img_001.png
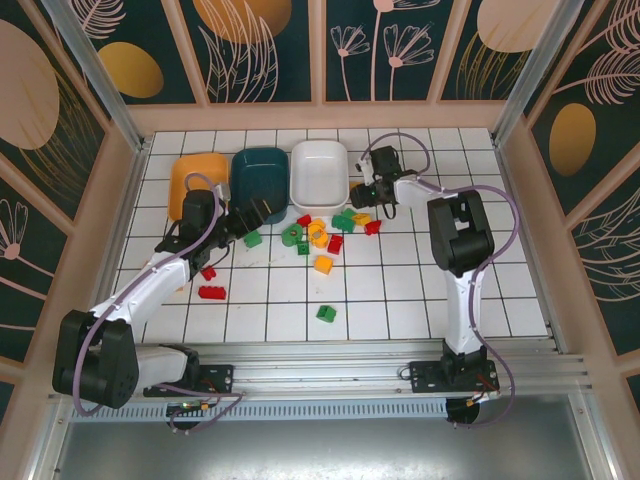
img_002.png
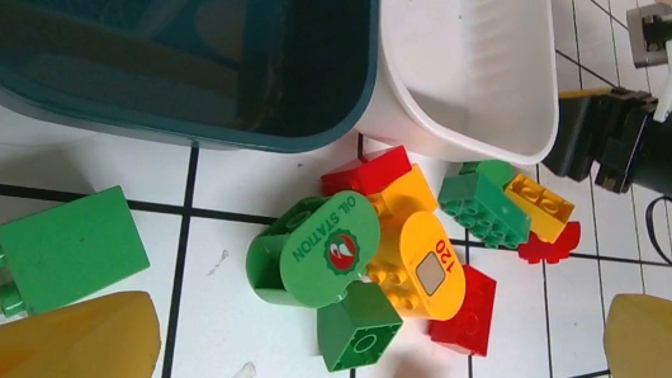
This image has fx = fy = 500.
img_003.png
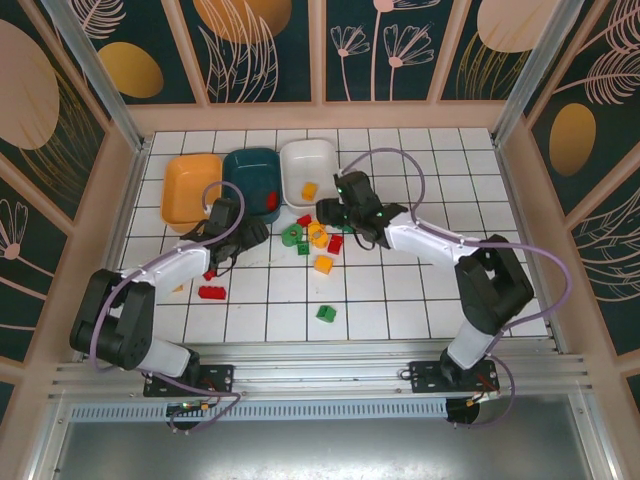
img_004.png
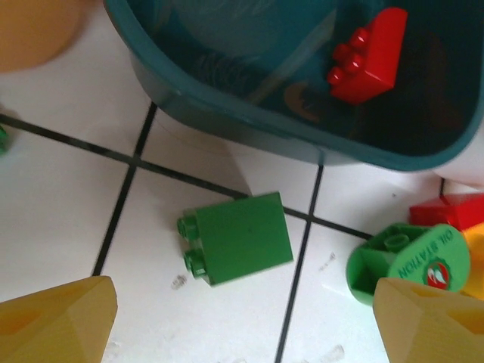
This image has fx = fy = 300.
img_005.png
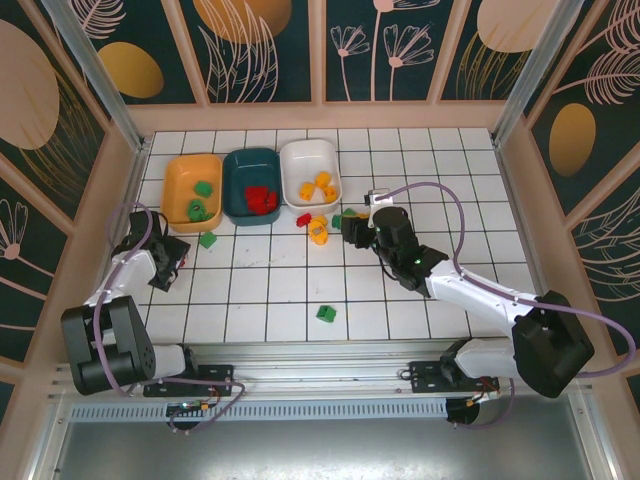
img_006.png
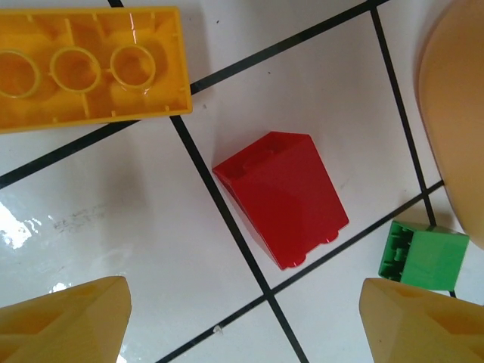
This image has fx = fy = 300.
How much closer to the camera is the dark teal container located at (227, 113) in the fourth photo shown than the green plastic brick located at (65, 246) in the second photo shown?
2.8 inches
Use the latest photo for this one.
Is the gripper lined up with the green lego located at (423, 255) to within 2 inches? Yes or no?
no
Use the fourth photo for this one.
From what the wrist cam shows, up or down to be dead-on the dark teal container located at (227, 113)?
up
